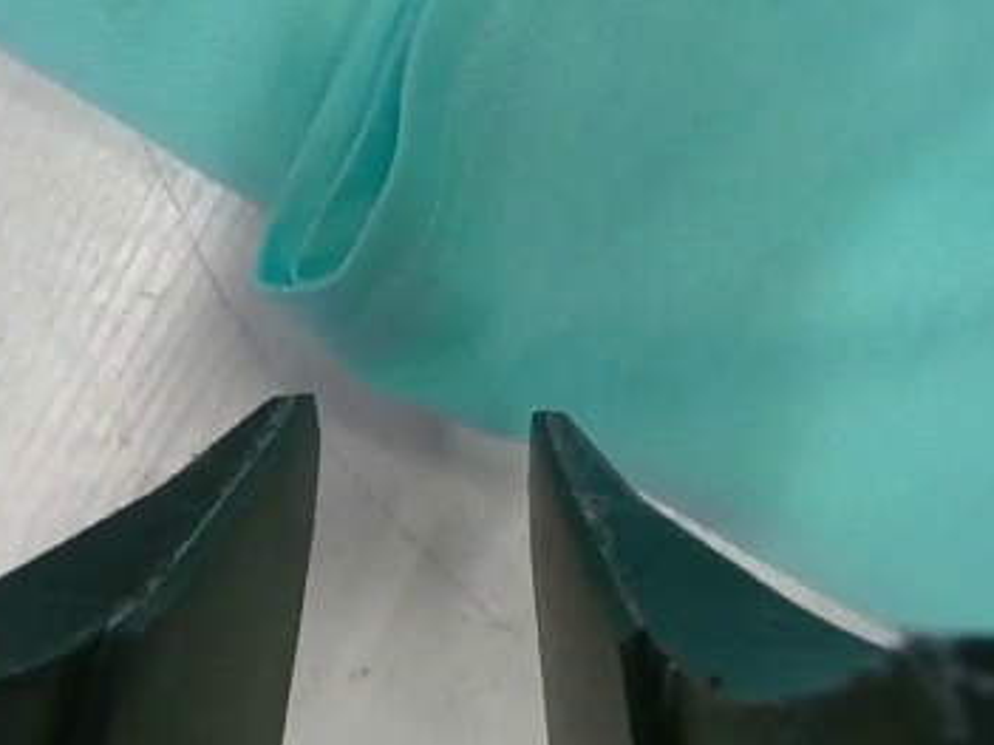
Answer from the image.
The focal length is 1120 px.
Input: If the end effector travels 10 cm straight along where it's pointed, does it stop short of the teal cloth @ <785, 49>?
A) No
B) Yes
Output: A
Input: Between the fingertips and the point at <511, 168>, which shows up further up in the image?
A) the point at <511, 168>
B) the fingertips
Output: A
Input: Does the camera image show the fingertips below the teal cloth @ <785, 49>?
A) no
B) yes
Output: B
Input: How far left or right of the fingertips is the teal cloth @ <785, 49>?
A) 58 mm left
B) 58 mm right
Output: B
